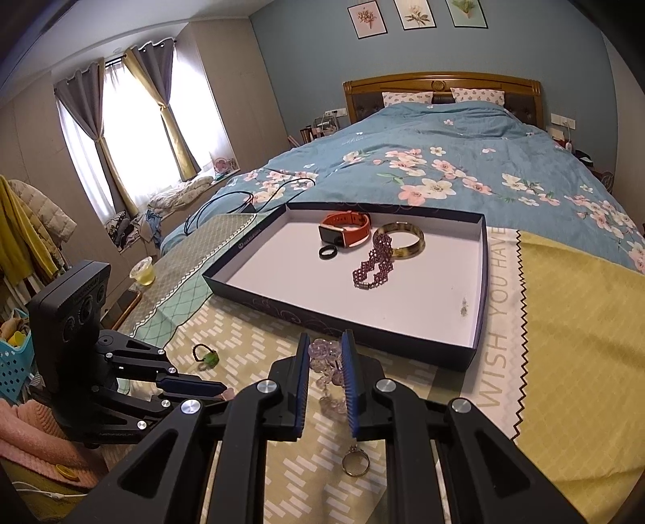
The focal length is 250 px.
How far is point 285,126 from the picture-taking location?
102.34 inches

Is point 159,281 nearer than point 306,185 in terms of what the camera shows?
Yes

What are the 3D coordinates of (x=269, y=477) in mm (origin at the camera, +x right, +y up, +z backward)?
(-38, -137, -127)

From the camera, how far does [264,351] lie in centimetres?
21.7

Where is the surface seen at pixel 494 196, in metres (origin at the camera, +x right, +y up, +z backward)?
(0.415, 0.203, -0.475)

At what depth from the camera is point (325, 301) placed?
9.62 inches

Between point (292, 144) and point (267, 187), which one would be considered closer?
point (267, 187)

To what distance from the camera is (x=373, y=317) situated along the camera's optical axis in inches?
8.45

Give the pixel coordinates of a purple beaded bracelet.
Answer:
[374,265]

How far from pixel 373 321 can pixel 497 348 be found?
111mm

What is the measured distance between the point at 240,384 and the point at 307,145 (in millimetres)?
1443

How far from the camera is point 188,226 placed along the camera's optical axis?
0.922m

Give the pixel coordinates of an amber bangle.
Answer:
(403,241)

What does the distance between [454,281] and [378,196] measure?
1.171 ft

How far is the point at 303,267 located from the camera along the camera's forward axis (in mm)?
296

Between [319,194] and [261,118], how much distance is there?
243.9 centimetres

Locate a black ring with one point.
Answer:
(327, 252)

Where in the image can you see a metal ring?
(355, 461)

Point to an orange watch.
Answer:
(346,229)

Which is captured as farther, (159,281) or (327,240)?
(159,281)

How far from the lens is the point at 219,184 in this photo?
217.5cm

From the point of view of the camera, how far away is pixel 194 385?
16.6 cm
